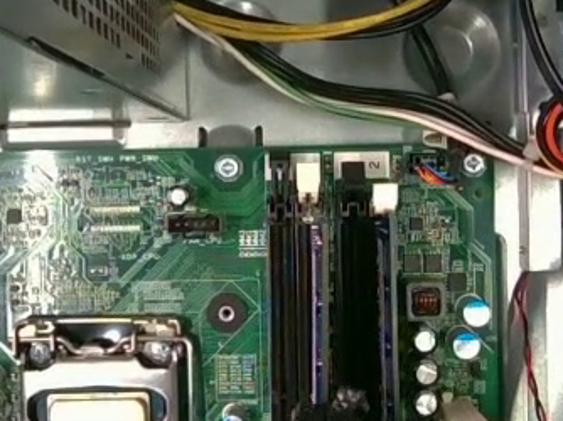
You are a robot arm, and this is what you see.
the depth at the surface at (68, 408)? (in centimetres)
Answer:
Around 19.7 cm
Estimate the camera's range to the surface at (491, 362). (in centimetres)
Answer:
Around 19.6 cm
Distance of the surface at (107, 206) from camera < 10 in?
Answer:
Yes
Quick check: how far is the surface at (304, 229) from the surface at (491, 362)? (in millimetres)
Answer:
Around 67 mm
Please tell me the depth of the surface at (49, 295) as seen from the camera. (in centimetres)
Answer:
Around 20.1 cm
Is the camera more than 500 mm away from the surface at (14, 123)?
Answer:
No
